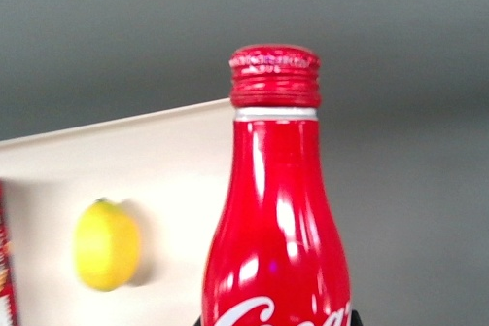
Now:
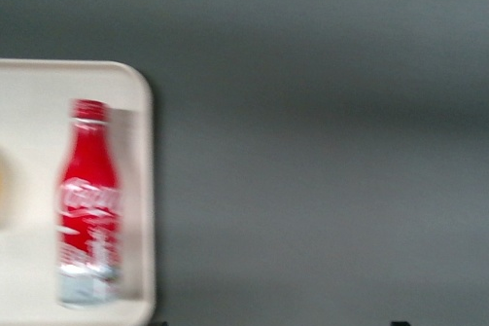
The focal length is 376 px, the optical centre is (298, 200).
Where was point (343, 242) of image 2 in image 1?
out of view
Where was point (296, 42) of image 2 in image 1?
[413, 38]
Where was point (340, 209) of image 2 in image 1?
out of view
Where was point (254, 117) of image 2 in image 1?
[381, 125]
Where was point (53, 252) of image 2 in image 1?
[201, 297]
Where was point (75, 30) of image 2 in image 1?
[190, 73]
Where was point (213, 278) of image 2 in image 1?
[365, 301]
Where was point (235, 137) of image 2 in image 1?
[365, 149]
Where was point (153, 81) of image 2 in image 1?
hidden
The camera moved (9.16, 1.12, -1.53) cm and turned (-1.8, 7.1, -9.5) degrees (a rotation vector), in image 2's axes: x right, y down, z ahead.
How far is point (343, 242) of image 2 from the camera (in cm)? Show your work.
Match in image 1: out of view, so can't triangulate
Depth by eye ≈ 39.2 cm
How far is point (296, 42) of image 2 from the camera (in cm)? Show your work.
Match in image 1: (413, 38)
Lens distortion: small
With the camera's turn undone = (413, 38) rotated by (1.8, -7.1, 9.5) degrees = (390, 47)
Disparity in x = 390 - 296 = 94 px
Pixels from centre = 390 - 298 = 92 px
Depth = (focal length · move right - pixels from centre · move ahead) / disparity = (376 · 9.16 - 92 · (-1.53)) / 94 = (3444.16 - (-140.76)) / 94 = 3584.92 / 94 = 38.1 cm
